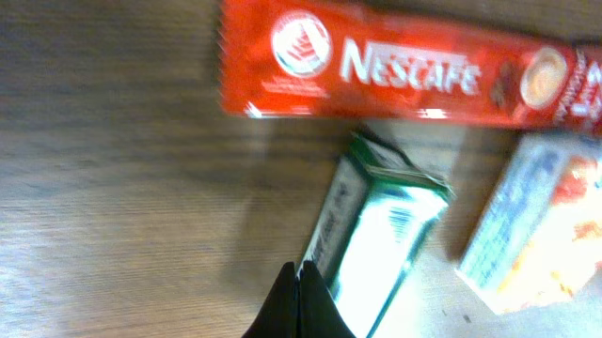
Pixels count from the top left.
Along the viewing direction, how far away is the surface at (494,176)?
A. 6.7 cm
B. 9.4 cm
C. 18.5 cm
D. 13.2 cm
D
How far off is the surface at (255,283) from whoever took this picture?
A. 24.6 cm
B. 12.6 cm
B
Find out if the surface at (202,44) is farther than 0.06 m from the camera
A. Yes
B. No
A
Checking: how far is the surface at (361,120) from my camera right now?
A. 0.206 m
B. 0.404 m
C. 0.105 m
C
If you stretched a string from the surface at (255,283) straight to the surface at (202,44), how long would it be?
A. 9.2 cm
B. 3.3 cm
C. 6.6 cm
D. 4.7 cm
A
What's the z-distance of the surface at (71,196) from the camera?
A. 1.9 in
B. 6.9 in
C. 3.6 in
C
